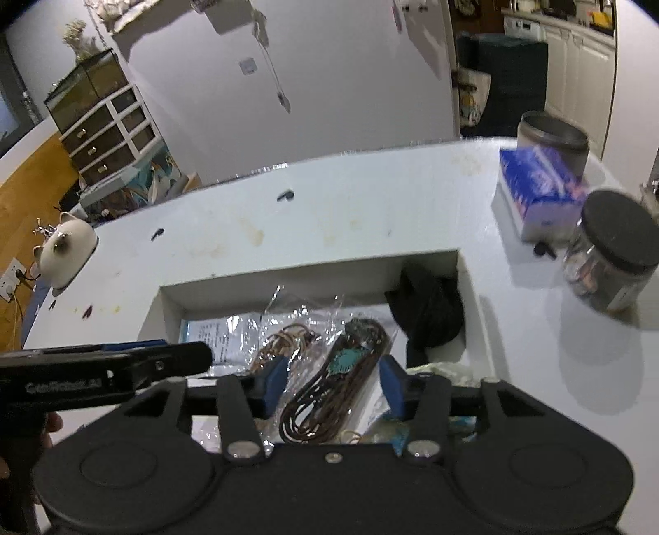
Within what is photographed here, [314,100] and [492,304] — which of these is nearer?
[492,304]

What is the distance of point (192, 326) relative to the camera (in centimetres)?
32.1

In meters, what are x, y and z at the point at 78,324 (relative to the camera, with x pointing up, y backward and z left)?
(-0.069, -0.402, 0.464)

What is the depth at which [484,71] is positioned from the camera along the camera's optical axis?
2.590ft

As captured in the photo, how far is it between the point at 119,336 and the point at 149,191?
2.854ft

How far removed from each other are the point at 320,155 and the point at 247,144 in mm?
293

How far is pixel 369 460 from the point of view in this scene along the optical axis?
53mm

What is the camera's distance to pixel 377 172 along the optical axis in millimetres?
422

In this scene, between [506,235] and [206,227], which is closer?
[506,235]

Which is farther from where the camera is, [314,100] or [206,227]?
[314,100]

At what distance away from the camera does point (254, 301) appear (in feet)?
1.025

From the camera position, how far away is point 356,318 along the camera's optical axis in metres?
0.262

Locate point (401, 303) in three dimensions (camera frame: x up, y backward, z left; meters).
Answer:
(-0.016, -0.264, -0.057)

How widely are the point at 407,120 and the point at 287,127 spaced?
442mm

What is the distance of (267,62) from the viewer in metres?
0.820

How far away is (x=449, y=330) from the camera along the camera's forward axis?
233 mm

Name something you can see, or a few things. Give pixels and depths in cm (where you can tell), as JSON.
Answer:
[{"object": "stained white table", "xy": [330, 214], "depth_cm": 38.8}, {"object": "black cloth", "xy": [428, 313], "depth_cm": 23.7}, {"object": "metal tin", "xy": [552, 136], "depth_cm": 29.4}, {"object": "crumpled pale packet", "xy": [437, 368]}, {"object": "black lid", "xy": [614, 255]}, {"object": "blue tissue pack", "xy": [540, 189], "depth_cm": 24.9}]

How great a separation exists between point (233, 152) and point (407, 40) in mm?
787
